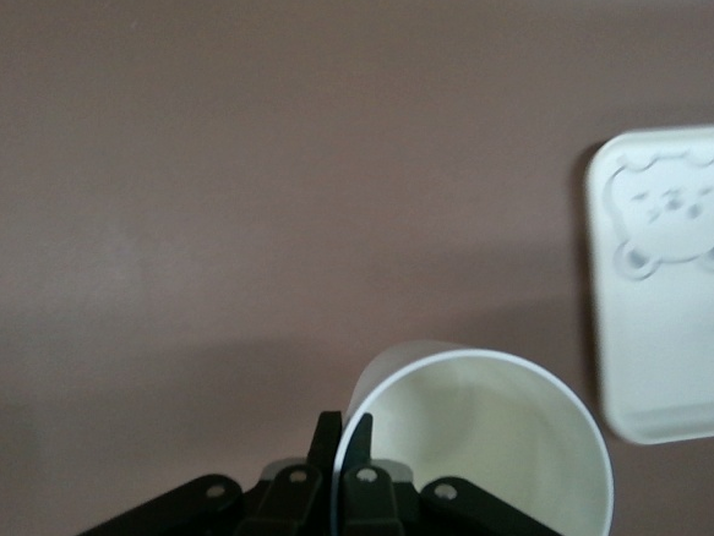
How far from the camera would you say the point at (x=371, y=327) is, in metres? 0.329 metres
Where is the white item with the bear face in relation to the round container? To its upper right
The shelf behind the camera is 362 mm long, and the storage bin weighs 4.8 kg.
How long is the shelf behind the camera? 362 mm
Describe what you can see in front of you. A white, round, cup-like container is at the black gripper, near the bottom of the view. To the right is a white rounded rectangular item with a bear face on it, partly out of view. The rest is a plain brownish surface.
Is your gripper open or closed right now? It is closed on the rim of a white cup-like container.
What's the depth of the point at (x=402, y=277) in this frame, in metres? 0.330 metres
